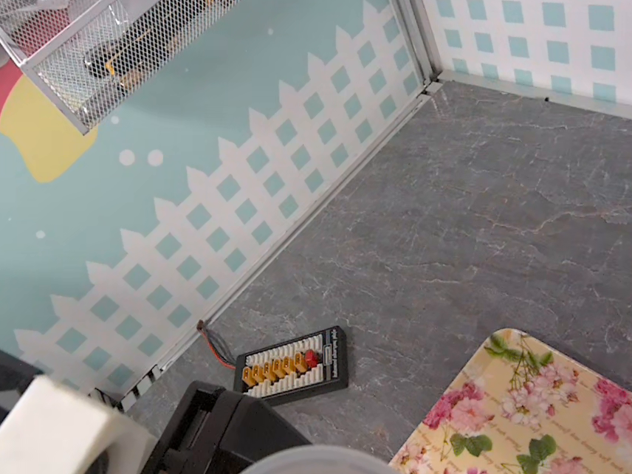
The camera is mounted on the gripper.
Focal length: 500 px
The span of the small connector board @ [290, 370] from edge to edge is 6.7 centimeters.
